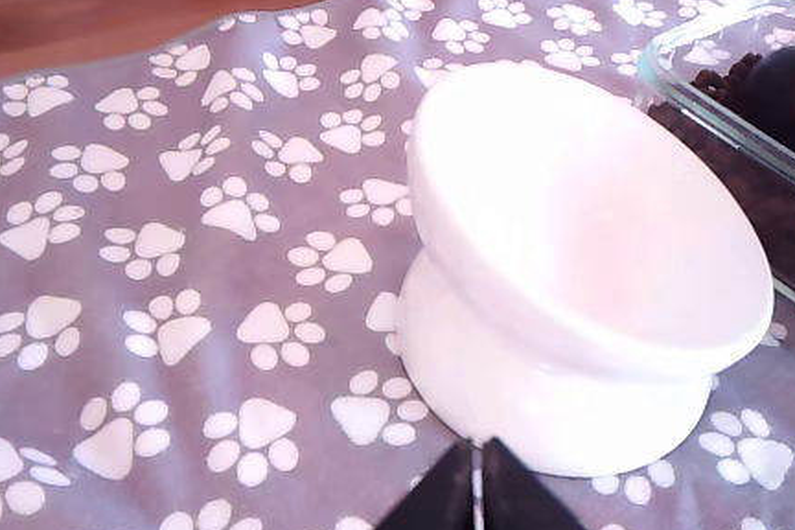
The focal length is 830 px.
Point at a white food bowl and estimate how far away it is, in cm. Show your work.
Position in the image: (589, 275)
Endpoints: (442, 418), (661, 127)
Size in pixels = sqrt((661 - 442)**2 + (418 - 127)**2) = 364 px
True size ~ 13.8 cm
Depth = focal length * true size / size in pixels = 830 * 13.8 / 364 = 31.5 cm
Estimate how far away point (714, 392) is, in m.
0.311
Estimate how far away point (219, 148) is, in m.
0.368
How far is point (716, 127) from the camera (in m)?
0.327
